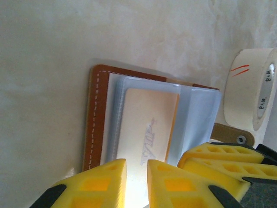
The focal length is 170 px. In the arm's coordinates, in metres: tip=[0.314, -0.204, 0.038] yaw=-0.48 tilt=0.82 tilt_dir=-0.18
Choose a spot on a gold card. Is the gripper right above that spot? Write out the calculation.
Gold card: pixel (149, 126)
Spot straight below the gripper: (120, 157)
Gap right in the picture ≈ 0.024 m
Gap up in the picture ≈ 0.015 m
Picture right, in the arm's axes = (cos(yaw), sin(yaw)) = (cos(-0.48), sin(-0.48)) = (0.887, -0.462)
Picture up, in the arm's axes = (-sin(yaw), cos(yaw)) = (0.462, 0.887)
Move = gap right · picture right + gap up · picture up = 0.024 · (0.887, -0.462) + 0.015 · (0.462, 0.887) = (0.028, 0.002) m
Goal = tip + move = (0.314, -0.204) + (0.028, 0.002) = (0.342, -0.202) m
Distance to move = √(0.028² + 0.002²) = 0.028 m
Lined up (within 0.02 m)? 0.028 ≥ 0.02, so no
